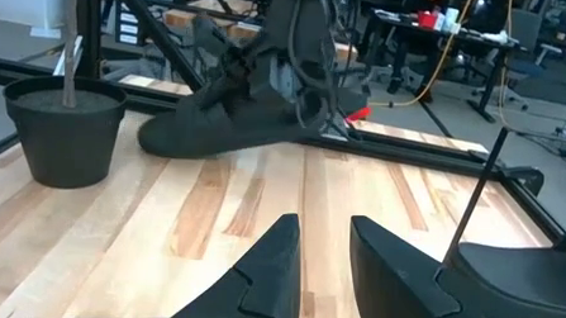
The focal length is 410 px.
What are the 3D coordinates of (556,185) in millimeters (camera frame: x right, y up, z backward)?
(2022, -196, -2968)

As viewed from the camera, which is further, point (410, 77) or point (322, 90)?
point (410, 77)

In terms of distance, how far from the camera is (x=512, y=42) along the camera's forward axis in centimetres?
403.0

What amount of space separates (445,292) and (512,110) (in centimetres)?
507.8

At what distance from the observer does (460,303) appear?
62mm

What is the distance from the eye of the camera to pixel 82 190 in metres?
0.47

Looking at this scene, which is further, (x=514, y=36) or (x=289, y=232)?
(x=514, y=36)

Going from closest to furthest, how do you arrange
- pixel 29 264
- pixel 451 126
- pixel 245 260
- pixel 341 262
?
pixel 245 260, pixel 29 264, pixel 341 262, pixel 451 126

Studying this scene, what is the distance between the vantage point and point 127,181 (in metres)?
0.50

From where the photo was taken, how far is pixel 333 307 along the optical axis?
0.37 metres

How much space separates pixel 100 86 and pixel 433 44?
161.49 inches

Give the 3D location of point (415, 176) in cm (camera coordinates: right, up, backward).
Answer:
(21.6, -2.9, -66.3)

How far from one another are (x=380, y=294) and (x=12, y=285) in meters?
0.35

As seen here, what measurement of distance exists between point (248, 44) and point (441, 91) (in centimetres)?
458.2

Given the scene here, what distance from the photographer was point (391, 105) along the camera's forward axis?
3886mm

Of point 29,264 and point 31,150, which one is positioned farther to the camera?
point 31,150

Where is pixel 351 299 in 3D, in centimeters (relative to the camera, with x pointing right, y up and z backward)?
(6.5, -13.3, -38.7)

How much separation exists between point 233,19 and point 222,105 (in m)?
1.28

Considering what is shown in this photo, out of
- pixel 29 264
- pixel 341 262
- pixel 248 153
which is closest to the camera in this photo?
pixel 29 264

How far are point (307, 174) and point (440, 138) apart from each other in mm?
370

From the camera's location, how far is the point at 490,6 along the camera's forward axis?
4198mm

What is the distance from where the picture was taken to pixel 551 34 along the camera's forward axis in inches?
167.37

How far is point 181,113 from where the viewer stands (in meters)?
0.56
